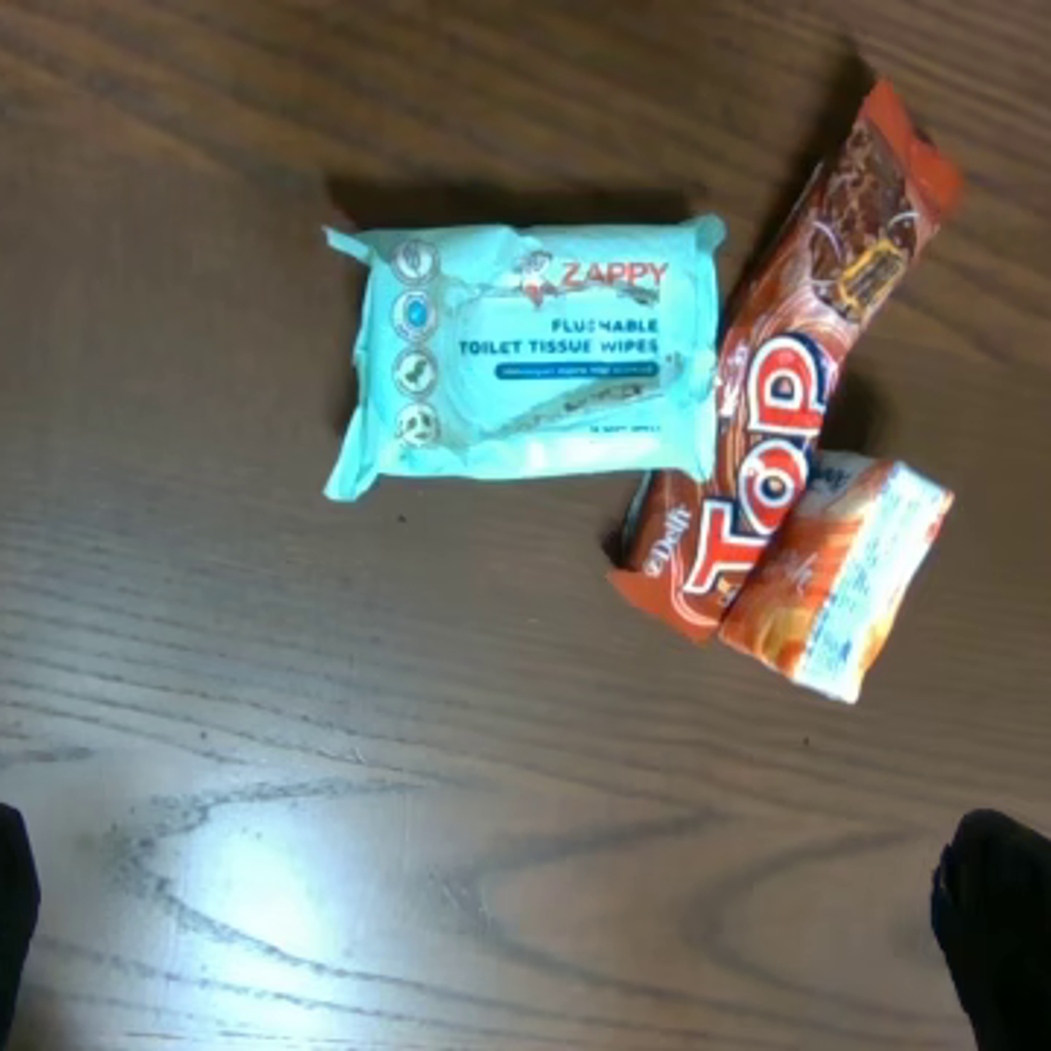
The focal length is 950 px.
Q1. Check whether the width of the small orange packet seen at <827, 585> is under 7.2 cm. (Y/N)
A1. Y

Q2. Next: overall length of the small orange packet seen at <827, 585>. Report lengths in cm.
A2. approx. 7.0 cm

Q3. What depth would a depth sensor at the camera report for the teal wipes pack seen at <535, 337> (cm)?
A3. approx. 27.5 cm

